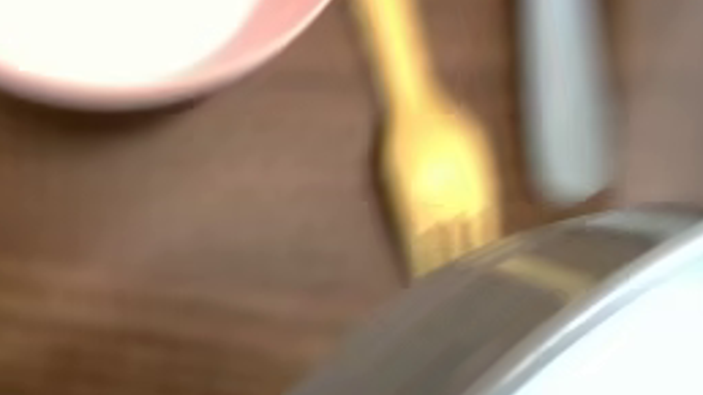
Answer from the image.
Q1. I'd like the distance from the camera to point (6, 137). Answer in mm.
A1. 214 mm

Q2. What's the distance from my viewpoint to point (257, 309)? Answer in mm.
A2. 229 mm

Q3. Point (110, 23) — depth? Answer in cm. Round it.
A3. 22 cm

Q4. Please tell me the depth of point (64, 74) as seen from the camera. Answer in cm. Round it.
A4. 21 cm

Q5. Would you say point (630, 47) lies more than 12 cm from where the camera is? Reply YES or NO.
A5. YES

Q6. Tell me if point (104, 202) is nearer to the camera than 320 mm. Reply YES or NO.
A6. YES

